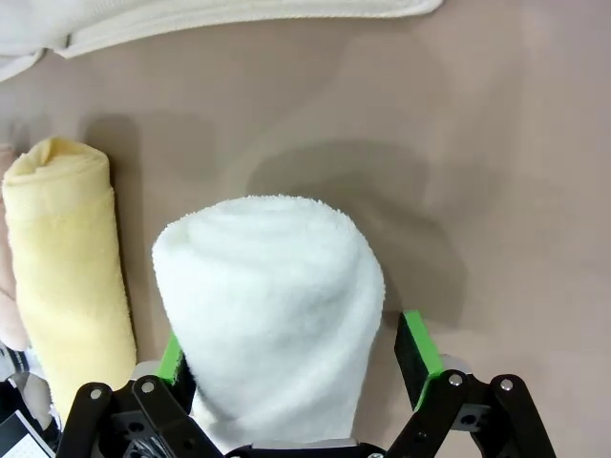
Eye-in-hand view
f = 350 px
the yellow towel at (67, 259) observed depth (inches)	7
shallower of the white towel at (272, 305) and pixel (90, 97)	white towel at (272, 305)
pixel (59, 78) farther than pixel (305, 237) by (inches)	4
